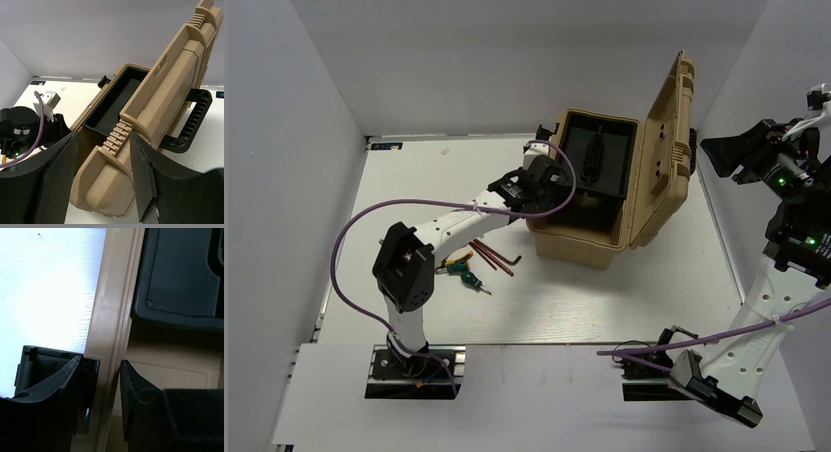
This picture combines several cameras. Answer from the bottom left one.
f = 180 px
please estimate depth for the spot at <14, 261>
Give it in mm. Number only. 281
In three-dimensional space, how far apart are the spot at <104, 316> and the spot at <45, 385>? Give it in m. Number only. 0.063
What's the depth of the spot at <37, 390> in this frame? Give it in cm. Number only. 8.1
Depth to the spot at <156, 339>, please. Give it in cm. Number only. 28.6
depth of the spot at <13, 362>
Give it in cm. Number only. 28.1
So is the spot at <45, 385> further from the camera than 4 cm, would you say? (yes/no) Yes.
